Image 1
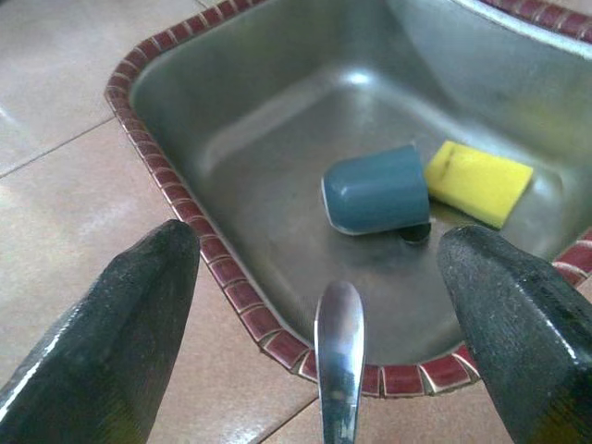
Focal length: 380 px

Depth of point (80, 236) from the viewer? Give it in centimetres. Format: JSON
{"estimate_cm": 24.5}
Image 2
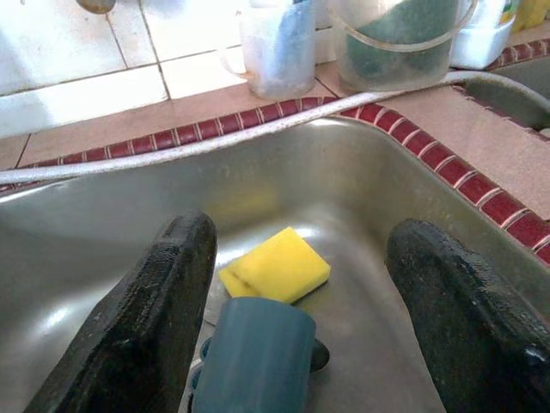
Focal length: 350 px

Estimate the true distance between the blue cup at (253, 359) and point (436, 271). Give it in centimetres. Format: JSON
{"estimate_cm": 19.8}
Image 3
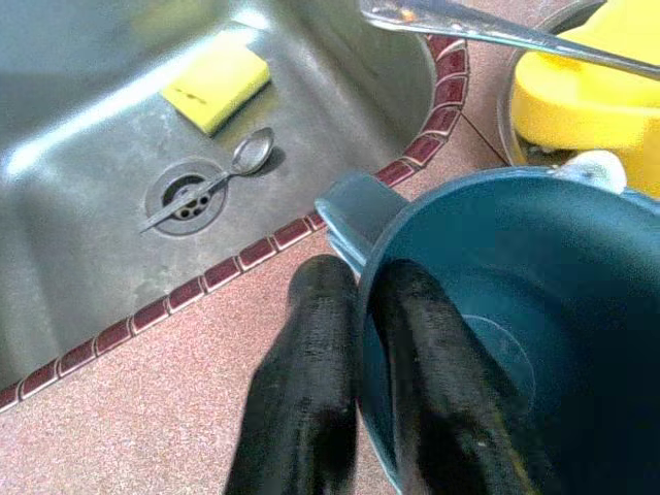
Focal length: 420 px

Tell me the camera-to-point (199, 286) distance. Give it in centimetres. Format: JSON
{"estimate_cm": 20.6}
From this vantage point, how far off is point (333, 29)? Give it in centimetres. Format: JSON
{"estimate_cm": 36.5}
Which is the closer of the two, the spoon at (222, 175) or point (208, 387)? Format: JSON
{"estimate": "point (208, 387)"}
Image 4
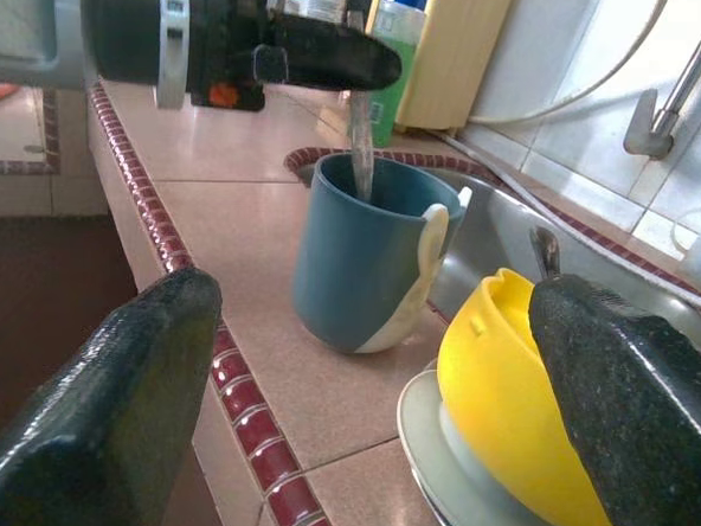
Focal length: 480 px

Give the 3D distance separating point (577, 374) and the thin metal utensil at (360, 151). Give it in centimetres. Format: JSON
{"estimate_cm": 20.6}
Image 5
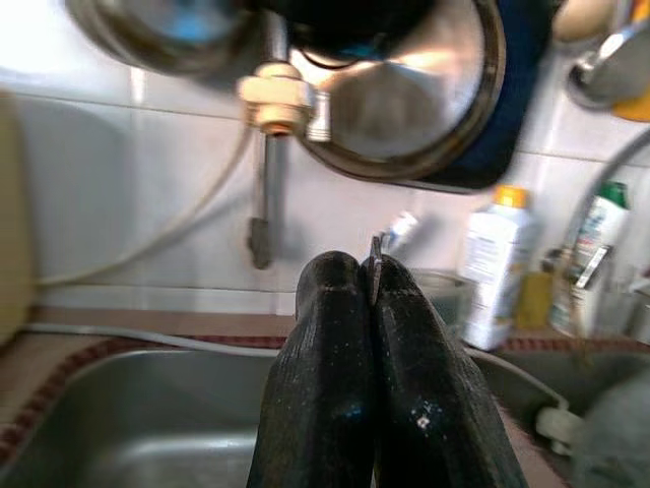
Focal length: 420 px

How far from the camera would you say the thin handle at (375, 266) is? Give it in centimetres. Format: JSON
{"estimate_cm": 8.7}
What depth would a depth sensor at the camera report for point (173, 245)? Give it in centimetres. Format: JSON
{"estimate_cm": 56.0}
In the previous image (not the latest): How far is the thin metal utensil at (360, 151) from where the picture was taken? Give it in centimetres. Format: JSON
{"estimate_cm": 26.6}
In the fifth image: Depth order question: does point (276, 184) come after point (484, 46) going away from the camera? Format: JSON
{"estimate": true}
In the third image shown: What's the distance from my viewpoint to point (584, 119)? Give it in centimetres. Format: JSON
{"estimate_cm": 13.3}
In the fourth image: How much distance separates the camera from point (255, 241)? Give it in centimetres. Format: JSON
{"estimate_cm": 36.3}
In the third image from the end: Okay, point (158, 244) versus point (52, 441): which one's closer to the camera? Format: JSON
{"estimate": "point (52, 441)"}
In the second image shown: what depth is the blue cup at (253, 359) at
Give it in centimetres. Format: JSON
{"estimate_cm": 24.4}
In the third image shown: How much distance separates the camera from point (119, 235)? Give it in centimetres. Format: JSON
{"estimate_cm": 41.6}
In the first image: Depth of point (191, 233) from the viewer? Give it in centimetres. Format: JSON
{"estimate_cm": 9.3}
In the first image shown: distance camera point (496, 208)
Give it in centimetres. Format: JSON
{"estimate_cm": 35.3}
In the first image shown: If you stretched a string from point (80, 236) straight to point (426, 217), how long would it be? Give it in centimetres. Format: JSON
{"estimate_cm": 27.9}
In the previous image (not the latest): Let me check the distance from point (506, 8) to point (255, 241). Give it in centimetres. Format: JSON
{"estimate_cm": 58.8}
